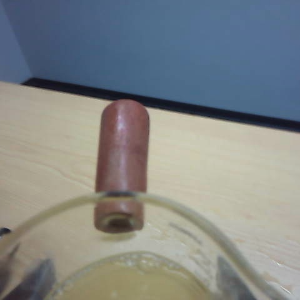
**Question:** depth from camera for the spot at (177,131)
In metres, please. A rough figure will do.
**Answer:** about 0.50 metres

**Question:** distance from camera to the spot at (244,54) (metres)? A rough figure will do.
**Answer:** about 1.45 metres

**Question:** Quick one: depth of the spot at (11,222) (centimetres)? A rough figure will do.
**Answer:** about 39 centimetres

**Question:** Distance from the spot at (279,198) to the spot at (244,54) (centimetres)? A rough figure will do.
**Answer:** about 126 centimetres

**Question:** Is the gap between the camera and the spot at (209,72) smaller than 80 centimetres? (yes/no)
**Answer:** no

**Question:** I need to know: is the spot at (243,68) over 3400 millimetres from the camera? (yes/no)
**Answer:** no

